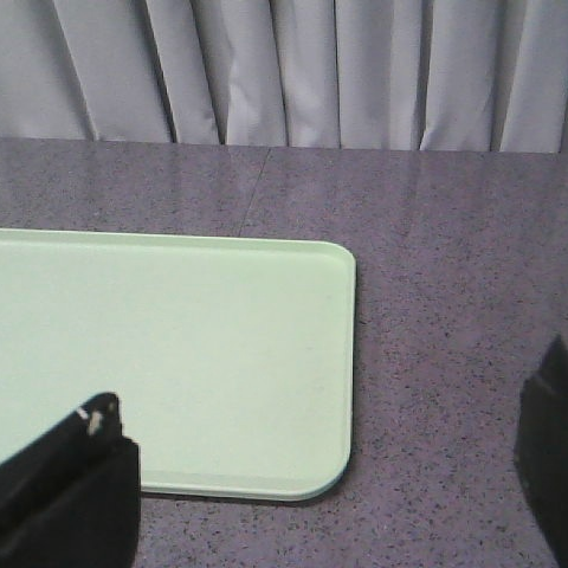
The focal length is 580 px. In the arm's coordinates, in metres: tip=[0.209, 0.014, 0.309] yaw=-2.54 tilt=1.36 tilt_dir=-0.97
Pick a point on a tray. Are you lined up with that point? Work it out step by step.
Tray: pixel (218, 337)
Spot straight below the gripper: below the picture
Error right in the picture ~ -0.081 m
Error up in the picture ~ 0.262 m
Picture right, in the arm's axes = (cos(yaw), sin(yaw)) = (cos(-2.54), sin(-2.54)) = (-0.824, -0.566)
Picture up, in the arm's axes = (-sin(yaw), cos(yaw)) = (0.566, -0.824)
Move = error right * picture right + error up * picture up = -0.081 * (-0.824, -0.566) + 0.262 * (0.566, -0.824) = (0.215, -0.170) m
Target = tip + move = (0.209, 0.014) + (0.215, -0.170) = (0.424, -0.156) m
Length of the move = sqrt(0.215**2 + (-0.170)**2) = 0.274 m
Lined up (within 0.02 m)? 0.274 >= 0.02, so no
